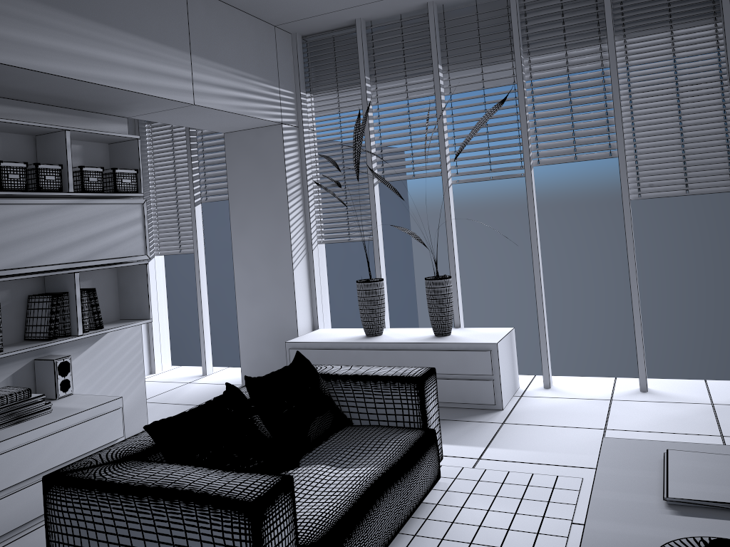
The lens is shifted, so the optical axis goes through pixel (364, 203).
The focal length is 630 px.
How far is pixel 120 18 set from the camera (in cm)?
373

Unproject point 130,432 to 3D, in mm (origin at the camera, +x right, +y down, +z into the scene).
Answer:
(-1604, 1570, 4305)

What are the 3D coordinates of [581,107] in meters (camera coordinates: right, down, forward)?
(1.61, -0.72, 4.69)

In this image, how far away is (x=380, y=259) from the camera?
522cm

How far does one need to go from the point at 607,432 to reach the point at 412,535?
1.58 m

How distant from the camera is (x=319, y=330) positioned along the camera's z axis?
5323mm

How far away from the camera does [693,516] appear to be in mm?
1836

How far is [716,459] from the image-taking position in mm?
2164

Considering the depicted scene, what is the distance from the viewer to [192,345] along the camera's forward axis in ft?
37.4

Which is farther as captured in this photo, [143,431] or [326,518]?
[143,431]

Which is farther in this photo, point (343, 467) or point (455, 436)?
point (455, 436)

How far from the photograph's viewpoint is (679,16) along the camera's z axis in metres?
4.39

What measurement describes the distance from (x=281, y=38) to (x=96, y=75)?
216 centimetres

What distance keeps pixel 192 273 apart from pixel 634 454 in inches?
399

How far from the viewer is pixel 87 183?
3.81 metres

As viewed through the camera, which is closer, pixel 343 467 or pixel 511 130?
pixel 343 467

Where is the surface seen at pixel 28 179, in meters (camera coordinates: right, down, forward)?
(-1.89, -0.14, 3.53)

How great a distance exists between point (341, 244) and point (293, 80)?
10.0 meters

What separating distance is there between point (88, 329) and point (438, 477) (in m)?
2.24

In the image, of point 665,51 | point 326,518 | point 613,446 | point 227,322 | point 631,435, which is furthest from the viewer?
point 227,322

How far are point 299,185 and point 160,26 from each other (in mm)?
1876

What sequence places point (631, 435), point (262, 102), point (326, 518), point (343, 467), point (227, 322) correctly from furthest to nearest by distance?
1. point (227, 322)
2. point (262, 102)
3. point (631, 435)
4. point (343, 467)
5. point (326, 518)

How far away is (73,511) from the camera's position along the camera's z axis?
207cm
